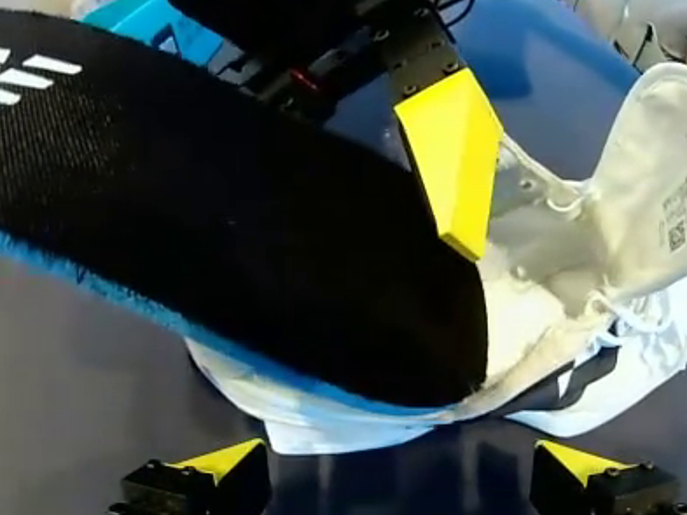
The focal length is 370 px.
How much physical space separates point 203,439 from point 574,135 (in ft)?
1.288

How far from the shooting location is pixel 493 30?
1.475 feet

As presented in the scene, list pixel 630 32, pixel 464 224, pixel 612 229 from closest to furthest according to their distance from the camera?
1. pixel 464 224
2. pixel 612 229
3. pixel 630 32

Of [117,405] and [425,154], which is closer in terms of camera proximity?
[425,154]

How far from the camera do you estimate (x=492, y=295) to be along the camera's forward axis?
173 mm

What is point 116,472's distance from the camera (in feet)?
0.574

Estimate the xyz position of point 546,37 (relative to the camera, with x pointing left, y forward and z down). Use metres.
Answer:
(-0.294, 0.443, -0.362)

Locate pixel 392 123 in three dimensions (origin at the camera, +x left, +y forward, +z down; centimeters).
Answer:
(-4.0, 31.7, -12.2)

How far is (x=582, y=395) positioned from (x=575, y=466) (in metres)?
0.072

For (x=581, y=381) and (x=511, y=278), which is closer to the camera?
(x=581, y=381)

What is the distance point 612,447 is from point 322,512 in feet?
0.549

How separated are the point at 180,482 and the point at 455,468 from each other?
0.475ft

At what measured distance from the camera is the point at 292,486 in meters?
0.165

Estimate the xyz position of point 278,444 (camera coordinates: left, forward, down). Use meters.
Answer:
(0.036, 0.170, 0.094)

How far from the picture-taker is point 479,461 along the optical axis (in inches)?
6.27

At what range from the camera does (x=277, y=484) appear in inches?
6.54

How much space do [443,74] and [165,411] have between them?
224 millimetres

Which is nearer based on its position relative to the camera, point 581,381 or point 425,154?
point 425,154

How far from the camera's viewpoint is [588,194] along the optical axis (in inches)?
4.82

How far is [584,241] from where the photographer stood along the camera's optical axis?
0.132 metres

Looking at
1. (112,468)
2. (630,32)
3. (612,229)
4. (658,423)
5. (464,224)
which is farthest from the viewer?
(630,32)

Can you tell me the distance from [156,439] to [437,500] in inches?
6.61

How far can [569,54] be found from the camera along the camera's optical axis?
0.408 meters
